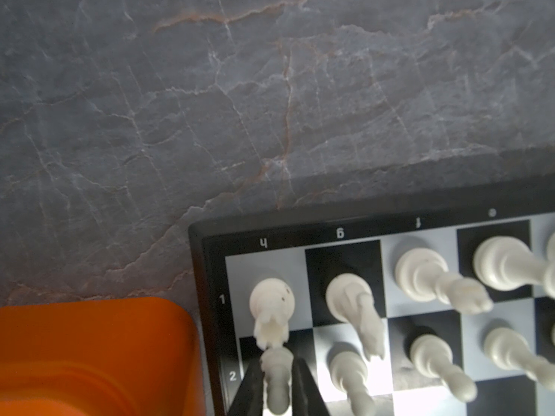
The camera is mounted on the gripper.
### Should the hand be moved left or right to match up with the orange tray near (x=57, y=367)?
Pretty sure it's left.

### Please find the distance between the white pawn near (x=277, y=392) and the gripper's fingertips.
Around 0.3 in, I'd say.

